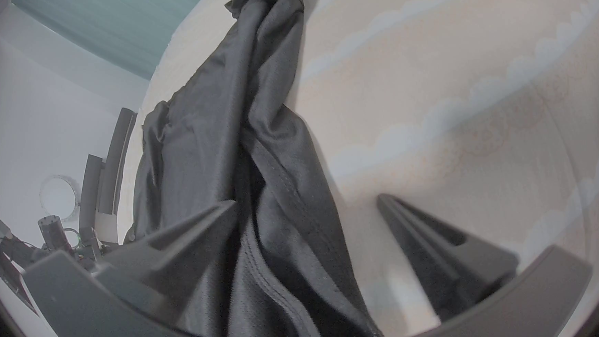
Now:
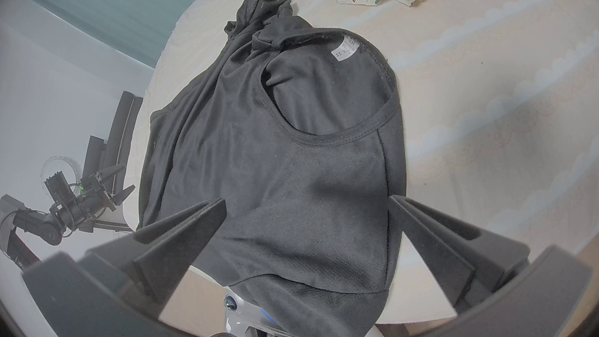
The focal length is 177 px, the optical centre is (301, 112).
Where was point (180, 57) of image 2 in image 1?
[171, 71]
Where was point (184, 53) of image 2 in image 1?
[175, 67]
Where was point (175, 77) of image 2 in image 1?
[164, 95]
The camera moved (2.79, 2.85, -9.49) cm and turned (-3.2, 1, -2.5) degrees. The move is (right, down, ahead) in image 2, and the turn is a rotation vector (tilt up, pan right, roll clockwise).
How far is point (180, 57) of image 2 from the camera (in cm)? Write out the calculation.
In image 1: (171, 71)
Lens distortion: too large to triangulate
Depth by eye ≈ 58.6 cm
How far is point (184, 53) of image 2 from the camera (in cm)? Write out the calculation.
In image 1: (175, 67)
Lens distortion: too large to triangulate
Depth by eye ≈ 55.3 cm
